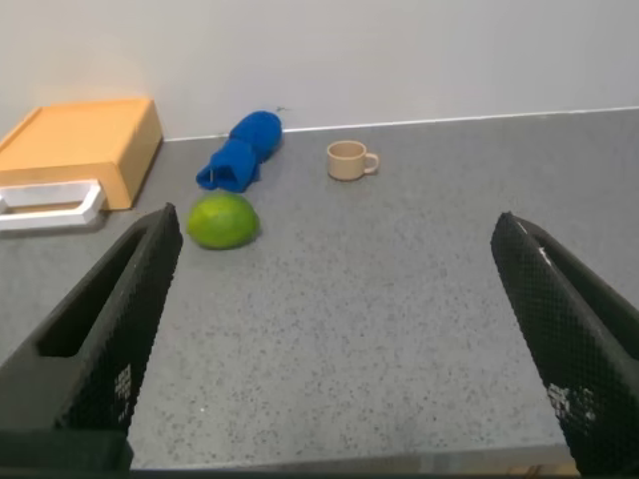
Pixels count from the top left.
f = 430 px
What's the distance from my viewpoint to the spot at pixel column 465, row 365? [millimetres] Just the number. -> 390
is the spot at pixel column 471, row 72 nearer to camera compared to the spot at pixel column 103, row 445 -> no
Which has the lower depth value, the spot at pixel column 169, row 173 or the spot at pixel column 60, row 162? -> spot at pixel column 60, row 162
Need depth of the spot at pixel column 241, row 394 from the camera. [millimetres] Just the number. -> 373
